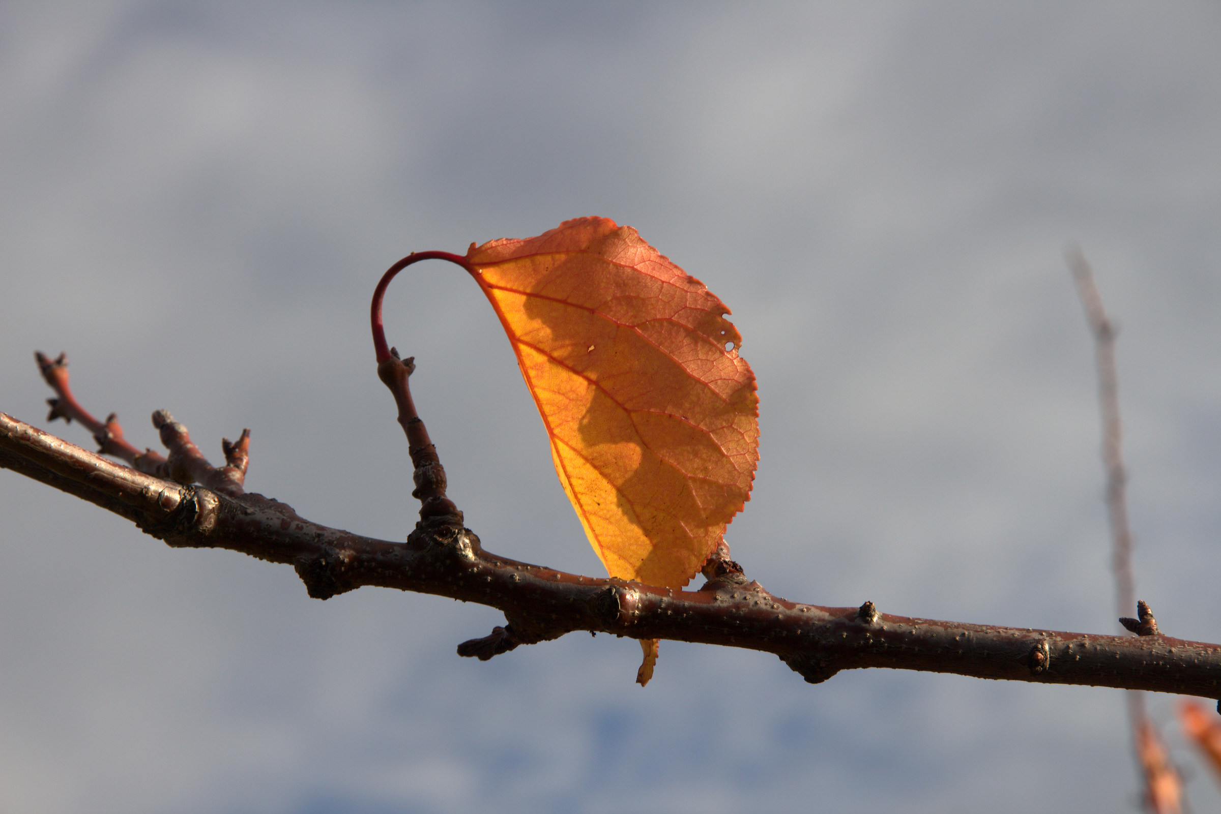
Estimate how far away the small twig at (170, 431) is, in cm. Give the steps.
Opposite edges: (40, 371), (248, 458)
Actual size ≈ 3.4 cm
Size in pixels = √((248 - 40)² + (458 - 371)²) = 225 px
Focal length ≈ 3590 px
Distance from the camera = focal length × actual size / size in pixels = 3590 × 3.4 / 225 = 54.2 cm
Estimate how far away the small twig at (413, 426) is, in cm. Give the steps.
Opposite edges: (423, 252), (418, 526)
Actual size ≈ 4.0 cm
Size in pixels = √((423 - 418)² + (526 - 252)²) = 274 px
Distance from the camera = focal length × actual size / size in pixels = 3590 × 4.0 / 274 = 52.4 cm
